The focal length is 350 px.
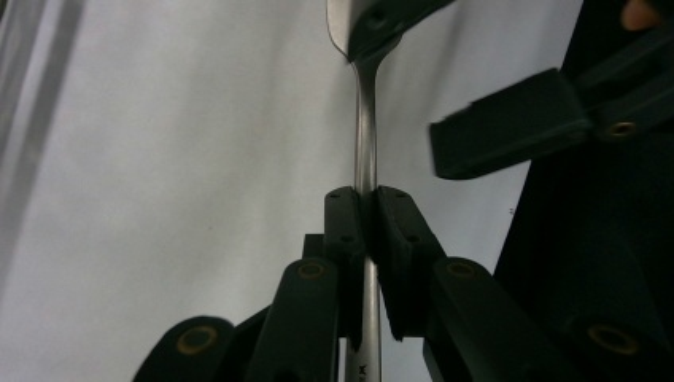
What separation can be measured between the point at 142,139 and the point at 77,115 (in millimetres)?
26

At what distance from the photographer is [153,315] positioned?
6.02 inches

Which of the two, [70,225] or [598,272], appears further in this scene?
[598,272]

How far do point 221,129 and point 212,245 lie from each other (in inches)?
2.05

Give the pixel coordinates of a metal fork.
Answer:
[363, 134]

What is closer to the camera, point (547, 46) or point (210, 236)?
point (210, 236)

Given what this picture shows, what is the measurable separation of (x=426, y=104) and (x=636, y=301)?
0.629 ft

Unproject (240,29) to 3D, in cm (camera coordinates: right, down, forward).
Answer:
(-4.2, -7.0, 14.9)

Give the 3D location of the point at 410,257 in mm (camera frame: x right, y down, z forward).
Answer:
(14, 12, 64)

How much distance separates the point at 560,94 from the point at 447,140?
0.032 m

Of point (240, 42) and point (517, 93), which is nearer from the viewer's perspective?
point (517, 93)

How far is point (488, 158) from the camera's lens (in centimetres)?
10.0

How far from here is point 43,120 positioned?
0.139 metres

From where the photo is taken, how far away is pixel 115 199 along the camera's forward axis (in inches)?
5.76

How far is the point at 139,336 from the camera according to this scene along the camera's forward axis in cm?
15.3

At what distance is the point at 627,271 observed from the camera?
0.217 m

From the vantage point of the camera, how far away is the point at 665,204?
21.4 centimetres

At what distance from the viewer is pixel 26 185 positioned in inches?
5.51
